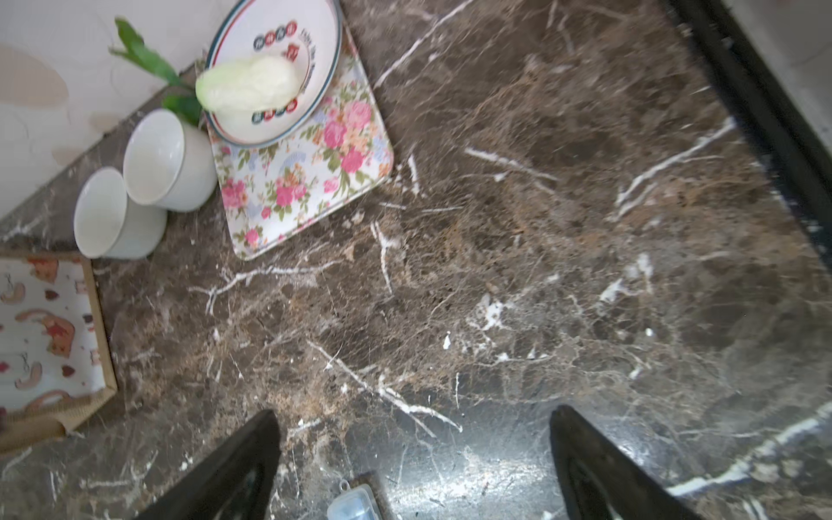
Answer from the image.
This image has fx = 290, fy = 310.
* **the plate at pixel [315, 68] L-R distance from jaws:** Left: 115 mm
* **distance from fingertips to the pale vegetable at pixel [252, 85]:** 349 mm
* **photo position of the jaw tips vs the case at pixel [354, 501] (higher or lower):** Higher
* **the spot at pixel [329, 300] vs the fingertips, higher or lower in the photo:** Higher
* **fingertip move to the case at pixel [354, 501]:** Left: 54 mm; down: 205 mm; forward: 77 mm
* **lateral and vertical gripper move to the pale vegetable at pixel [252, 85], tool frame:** Left: 173 mm; up: 102 mm
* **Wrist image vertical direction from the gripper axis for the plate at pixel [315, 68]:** Up
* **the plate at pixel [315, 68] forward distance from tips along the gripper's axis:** 320 mm
